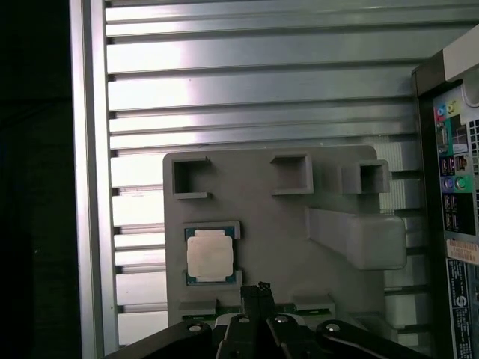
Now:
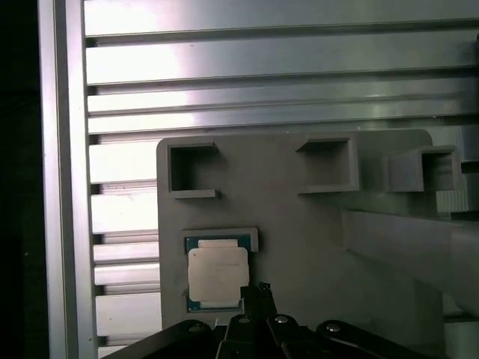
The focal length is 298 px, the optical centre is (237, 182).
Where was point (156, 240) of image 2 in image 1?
[162, 231]
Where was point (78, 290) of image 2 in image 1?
[102, 270]
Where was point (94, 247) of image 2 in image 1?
[115, 236]
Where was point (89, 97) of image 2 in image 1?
[110, 120]
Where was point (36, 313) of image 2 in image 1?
[46, 307]
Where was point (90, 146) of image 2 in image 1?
[111, 159]
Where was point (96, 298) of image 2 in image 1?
[116, 275]
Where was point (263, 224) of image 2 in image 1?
[244, 218]
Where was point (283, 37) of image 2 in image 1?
[261, 72]
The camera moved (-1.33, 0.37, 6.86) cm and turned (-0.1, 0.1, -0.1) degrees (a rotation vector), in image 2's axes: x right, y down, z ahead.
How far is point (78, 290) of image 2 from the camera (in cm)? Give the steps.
In image 1: (102, 270)
Lens distortion: small
Corrected for the turn = (102, 270) rotated by (0.1, -0.1, 0.1) degrees = (101, 269)
Disparity in x = 101 - 78 = 23 px
Pixels from centre = 101 - 237 = -136 px
Depth = (focal length * move right - pixels from centre * move ahead) / disparity = (298 * (-1.33) - (-136) * 6.86) / 23 = (-396.34 - (-932.96)) / 23 = 536.62 / 23 = 23.3 cm
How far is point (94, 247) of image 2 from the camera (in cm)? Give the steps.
In image 1: (115, 236)
Lens distortion: small
Corrected for the turn = (115, 236) rotated by (0.1, -0.1, 0.1) degrees = (114, 235)
Disparity in x = 114 - 94 = 20 px
Pixels from centre = 114 - 237 = -123 px
Depth = (focal length * move right - pixels from centre * move ahead) / disparity = (298 * (-1.33) - (-123) * 6.86) / 20 = (-396.34 - (-843.78)) / 20 = 447.44 / 20 = 22.4 cm
